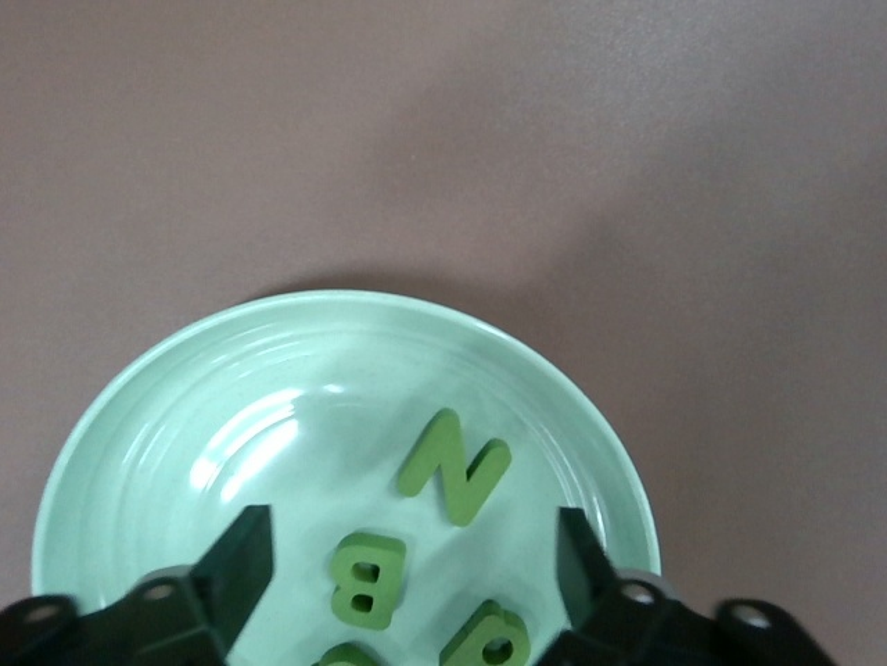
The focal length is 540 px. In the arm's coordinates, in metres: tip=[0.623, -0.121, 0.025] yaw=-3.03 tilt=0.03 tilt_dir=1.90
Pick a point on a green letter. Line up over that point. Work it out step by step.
Green letter: pixel (438, 447)
Going straight down, the gripper lands at: (418, 506)
Offset right in the picture ~ 0.008 m
Offset up in the picture ~ 0.023 m
Picture right, in the arm's axes = (cos(yaw), sin(yaw)) = (cos(-3.03), sin(-3.03)) = (-0.994, -0.111)
Picture up, in the arm's axes = (-sin(yaw), cos(yaw)) = (0.111, -0.994)
Move = offset right * picture right + offset up * picture up = 0.008 * (-0.994, -0.111) + 0.023 * (0.111, -0.994) = (-0.005, -0.024) m
New position = tip + move = (0.623, -0.121) + (-0.005, -0.024) = (0.618, -0.145) m
Length of the move = sqrt((-0.005)**2 + (-0.024)**2) = 0.025 m
Lined up before moving (within 0.02 m)? 0.025 >= 0.02, so no
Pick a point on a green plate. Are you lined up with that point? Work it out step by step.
Green plate: pixel (291, 403)
Going straight down, the gripper lands at: (418, 506)
Offset right in the picture ~ -0.042 m
Offset up in the picture ~ 0.039 m
Picture right, in the arm's axes = (cos(yaw), sin(yaw)) = (cos(-3.03), sin(-3.03)) = (-0.994, -0.111)
Picture up, in the arm's axes = (-sin(yaw), cos(yaw)) = (0.111, -0.994)
Move = offset right * picture right + offset up * picture up = -0.042 * (-0.994, -0.111) + 0.039 * (0.111, -0.994) = (0.046, -0.034) m
New position = tip + move = (0.623, -0.121) + (0.046, -0.034) = (0.669, -0.155) m
Length of the move = sqrt(0.046**2 + (-0.034)**2) = 0.057 m
Lined up (within 0.02 m)? 0.057 >= 0.02, so no
